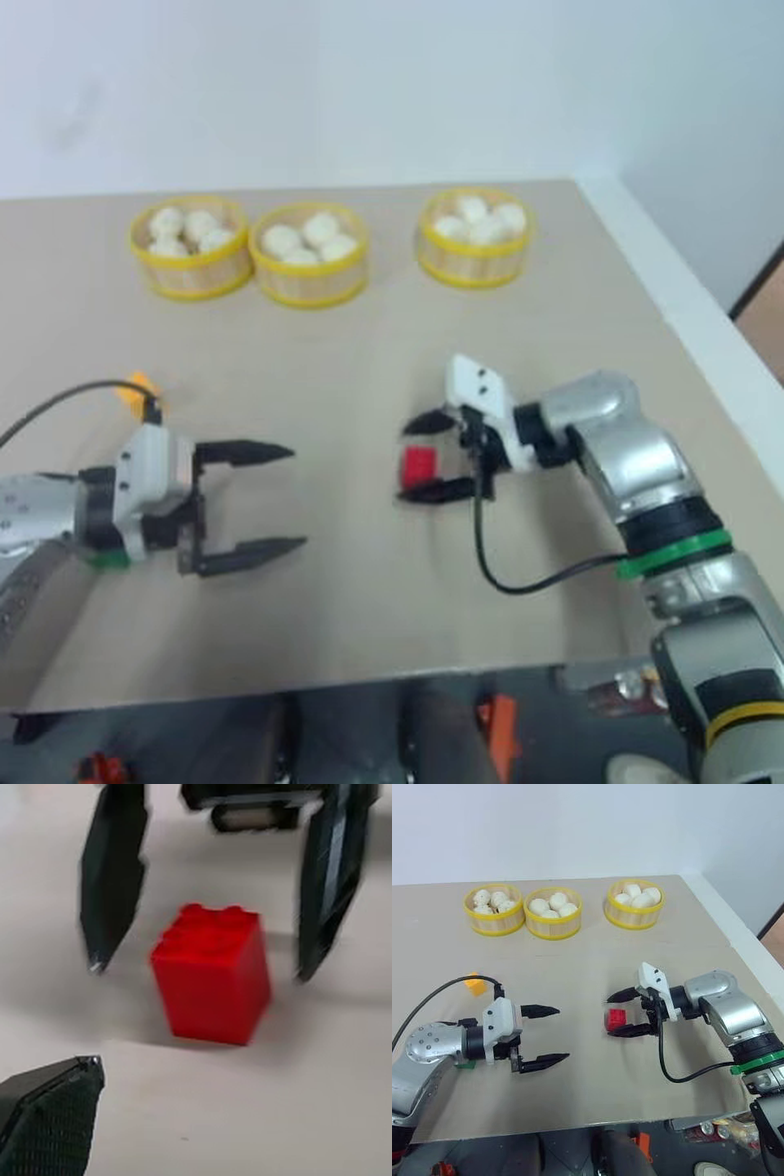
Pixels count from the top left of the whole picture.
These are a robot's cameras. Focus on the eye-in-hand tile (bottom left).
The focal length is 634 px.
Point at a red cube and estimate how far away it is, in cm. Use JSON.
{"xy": [213, 972], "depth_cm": 20.9}
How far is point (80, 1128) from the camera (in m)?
0.092
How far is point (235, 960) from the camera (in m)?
0.206
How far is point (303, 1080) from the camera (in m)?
0.218
